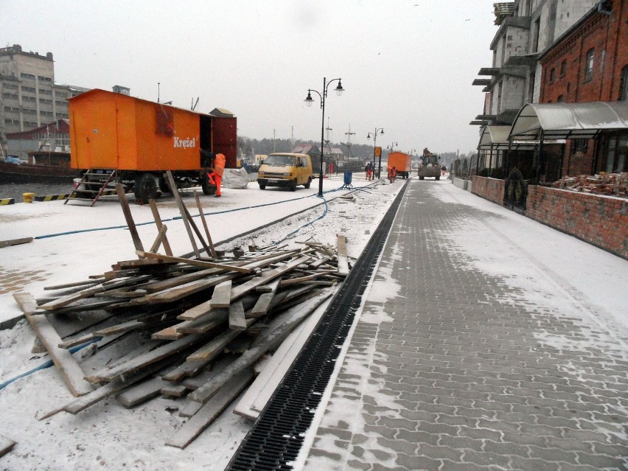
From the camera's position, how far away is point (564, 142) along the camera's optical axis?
23094 millimetres

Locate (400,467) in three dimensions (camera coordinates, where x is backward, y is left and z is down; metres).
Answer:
(-2.57, -0.50, 1.35)

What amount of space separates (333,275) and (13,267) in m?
4.58

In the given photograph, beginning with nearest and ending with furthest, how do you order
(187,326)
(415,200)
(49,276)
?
(187,326), (49,276), (415,200)

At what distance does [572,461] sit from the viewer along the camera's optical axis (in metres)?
2.64

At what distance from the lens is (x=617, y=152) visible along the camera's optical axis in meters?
17.6

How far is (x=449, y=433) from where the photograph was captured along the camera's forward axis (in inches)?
114

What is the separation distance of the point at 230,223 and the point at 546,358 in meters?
8.40

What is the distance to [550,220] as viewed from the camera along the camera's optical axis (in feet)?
41.1

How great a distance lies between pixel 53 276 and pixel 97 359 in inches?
97.1

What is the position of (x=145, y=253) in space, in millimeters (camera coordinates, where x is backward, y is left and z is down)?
(-4727, 1798, 189)

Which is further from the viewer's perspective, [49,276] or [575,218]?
[575,218]

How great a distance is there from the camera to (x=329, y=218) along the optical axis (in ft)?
47.0

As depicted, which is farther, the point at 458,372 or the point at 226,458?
the point at 458,372

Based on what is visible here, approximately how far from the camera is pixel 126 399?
3377mm

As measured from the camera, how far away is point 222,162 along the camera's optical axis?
19.1 m

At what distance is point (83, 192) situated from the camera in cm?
1441

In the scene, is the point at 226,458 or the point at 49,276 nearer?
the point at 226,458

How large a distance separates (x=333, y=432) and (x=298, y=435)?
0.81 ft

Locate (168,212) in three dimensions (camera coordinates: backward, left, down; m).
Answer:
(-12.93, 4.25, -0.67)

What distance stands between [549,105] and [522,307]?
42.3 feet

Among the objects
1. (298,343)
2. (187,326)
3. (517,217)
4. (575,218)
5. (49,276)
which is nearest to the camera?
(187,326)

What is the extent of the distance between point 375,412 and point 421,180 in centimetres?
4920
